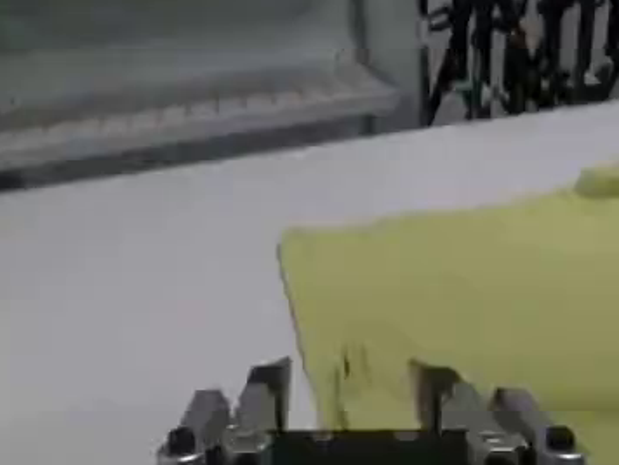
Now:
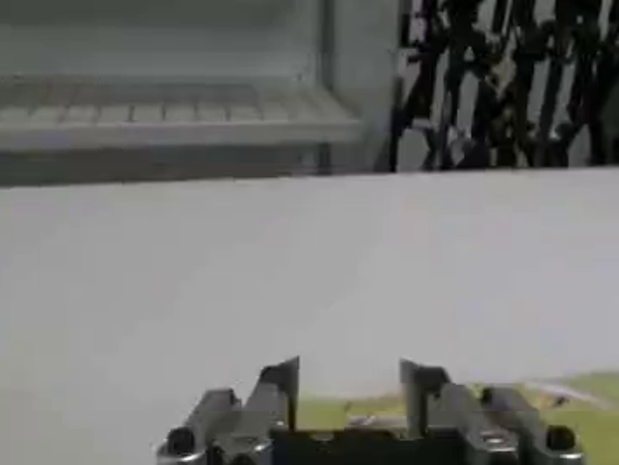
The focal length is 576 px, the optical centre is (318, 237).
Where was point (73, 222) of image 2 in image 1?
[152, 198]
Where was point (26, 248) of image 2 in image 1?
[119, 220]
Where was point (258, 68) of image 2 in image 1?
[298, 55]
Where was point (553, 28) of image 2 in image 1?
out of view
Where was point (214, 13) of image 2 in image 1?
[252, 9]
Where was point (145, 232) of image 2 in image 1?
[208, 199]
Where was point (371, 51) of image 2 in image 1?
[400, 24]
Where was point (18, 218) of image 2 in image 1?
[109, 200]
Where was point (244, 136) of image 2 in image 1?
[289, 118]
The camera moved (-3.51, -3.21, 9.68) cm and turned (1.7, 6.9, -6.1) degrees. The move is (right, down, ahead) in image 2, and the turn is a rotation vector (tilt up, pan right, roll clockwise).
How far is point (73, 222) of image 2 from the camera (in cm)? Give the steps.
Match in image 1: (152, 198)
Lens distortion: small
Without the rotation = (152, 198) rotated by (-1.7, -6.9, 6.1) degrees = (79, 192)
Shift in y = 192 − 222 = -30 px
Pixels from centre = 192 − 237 = -45 px
Depth = (focal length × move down − pixels from centre × move ahead) ÷ shift = (576 × (-3.21) − (-45) × 9.68) ÷ (-30) = (-1848.96 − (-435.6)) ÷ (-30) = -1413.36 ÷ (-30) = 47.1 cm
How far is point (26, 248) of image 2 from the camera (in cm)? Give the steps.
Match in image 1: (119, 220)
Lens distortion: small
Without the rotation = (119, 220) rotated by (-1.7, -6.9, 6.1) degrees = (40, 211)
Shift in y = 211 − 248 = -37 px
Pixels from centre = 211 − 237 = -26 px
Depth = (focal length × move down − pixels from centre × move ahead) ÷ shift = (576 × (-3.21) − (-26) × 9.68) ÷ (-37) = (-1848.96 − (-251.68)) ÷ (-37) = -1597.28 ÷ (-37) = 43.2 cm
